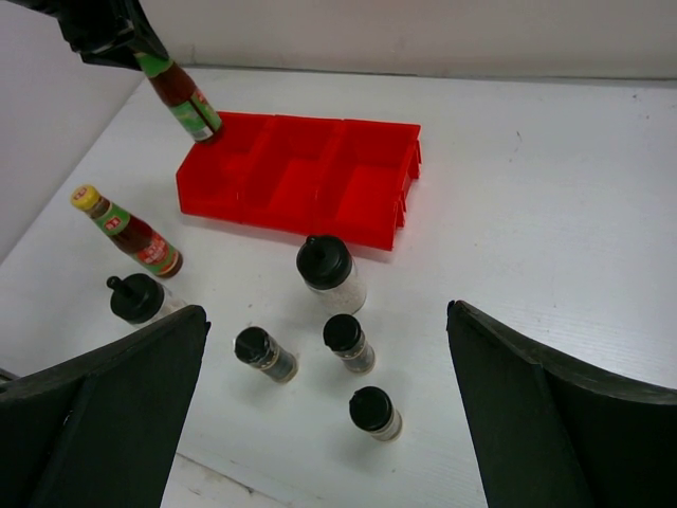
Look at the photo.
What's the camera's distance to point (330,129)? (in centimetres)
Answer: 64
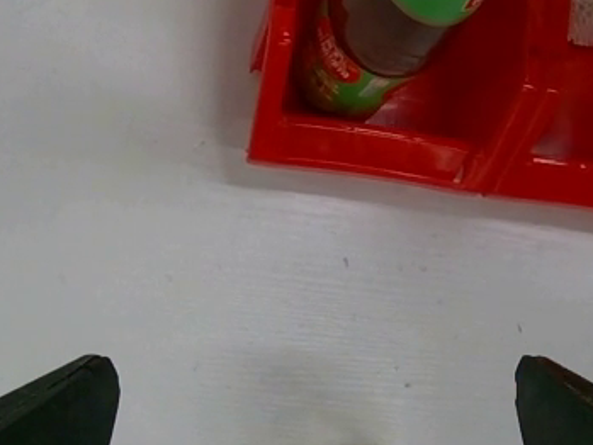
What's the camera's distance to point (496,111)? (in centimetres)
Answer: 31
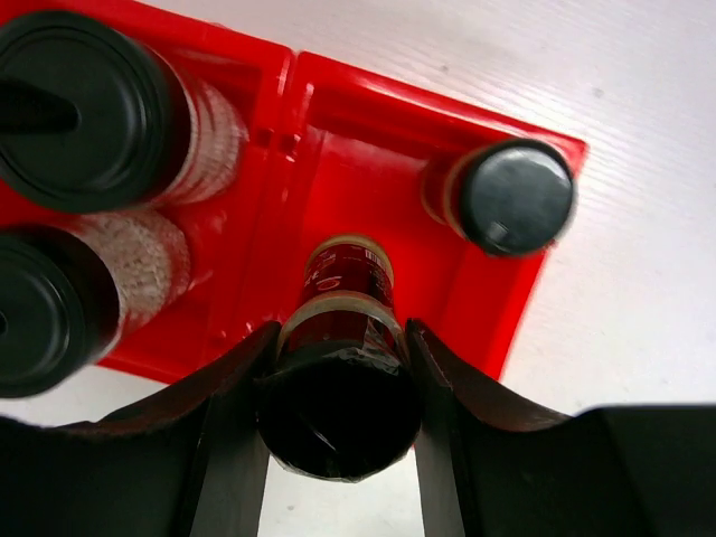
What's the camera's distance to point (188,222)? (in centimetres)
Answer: 25
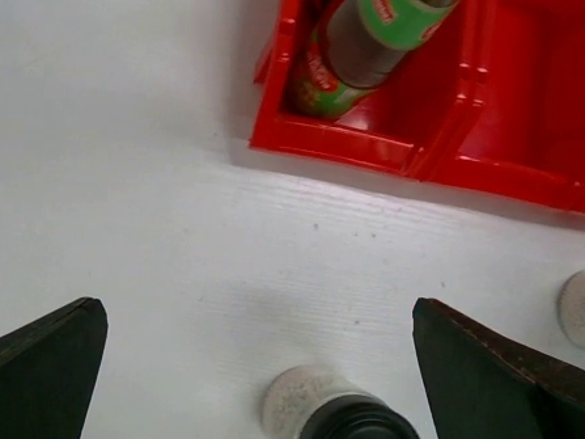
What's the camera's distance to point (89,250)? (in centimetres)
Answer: 32
